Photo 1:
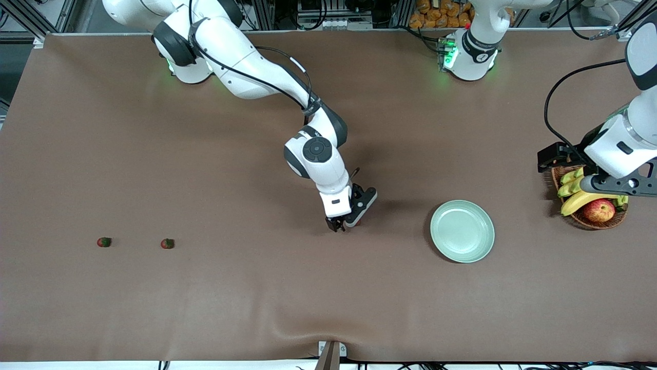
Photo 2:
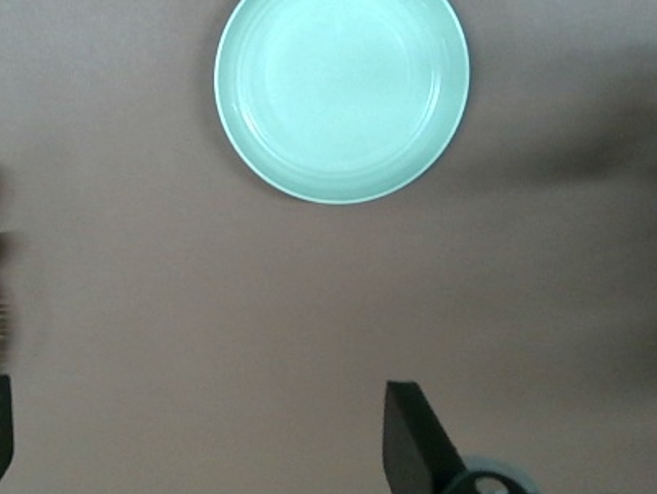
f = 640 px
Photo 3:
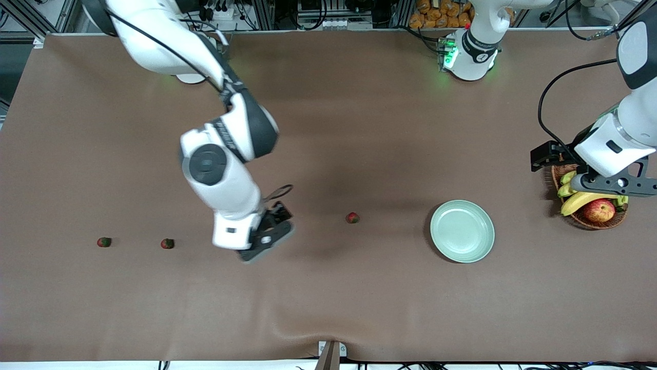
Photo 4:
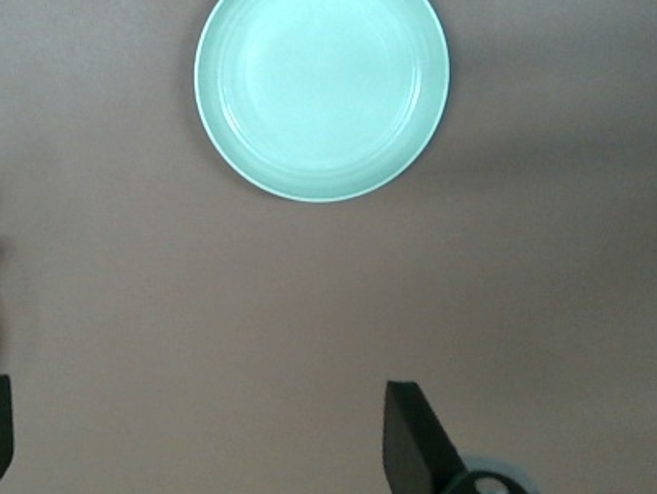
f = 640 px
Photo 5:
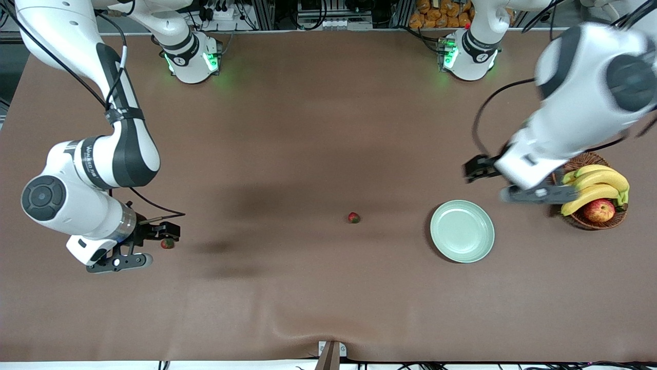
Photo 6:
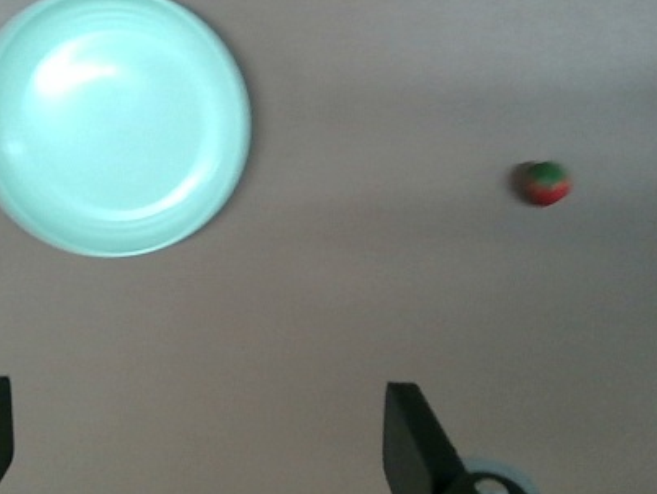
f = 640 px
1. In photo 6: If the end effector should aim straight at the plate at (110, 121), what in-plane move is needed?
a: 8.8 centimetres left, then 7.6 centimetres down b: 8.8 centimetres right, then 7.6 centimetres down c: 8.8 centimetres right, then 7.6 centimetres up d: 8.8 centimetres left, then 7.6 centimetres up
d
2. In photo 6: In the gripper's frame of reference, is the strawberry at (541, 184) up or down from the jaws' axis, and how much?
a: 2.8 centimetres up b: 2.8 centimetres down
a
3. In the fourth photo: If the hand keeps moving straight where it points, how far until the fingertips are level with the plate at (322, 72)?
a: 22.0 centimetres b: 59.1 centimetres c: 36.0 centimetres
c
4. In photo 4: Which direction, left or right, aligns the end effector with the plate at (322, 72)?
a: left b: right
b
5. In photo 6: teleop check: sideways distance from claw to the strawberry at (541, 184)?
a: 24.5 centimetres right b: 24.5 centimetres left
a
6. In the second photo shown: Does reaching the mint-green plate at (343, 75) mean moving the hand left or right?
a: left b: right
b
